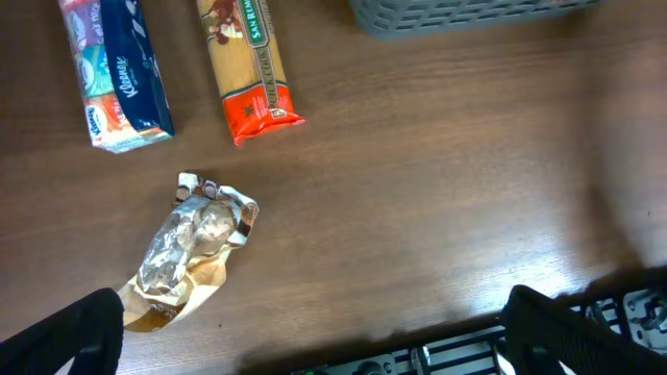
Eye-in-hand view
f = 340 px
longest dimension the wrapper seen at (206, 225)
[mm] Just the number. Answer: 180
Is the breadth of the wrapper seen at (206, 225) smaller than 70 mm? Answer: No.
Find the distance between the packet seen at (128, 119) and the camera. [mm] Just the number. Answer: 357
